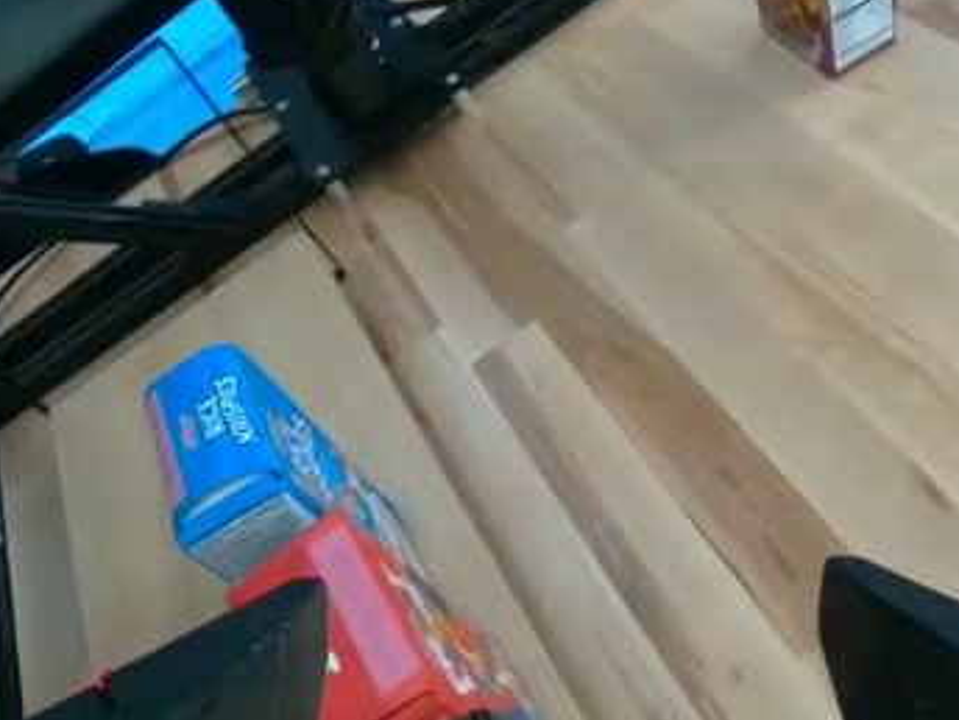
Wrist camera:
Which horizontal direction does the blue box near <255, 470> take toward the red box near <416, 673> in this image, right or left?
1: right 2: left
1
Compared to the red box near <416, 673>, which way vertically is the blue box near <255, 470> in the image, down or up?
1: up 2: down
1
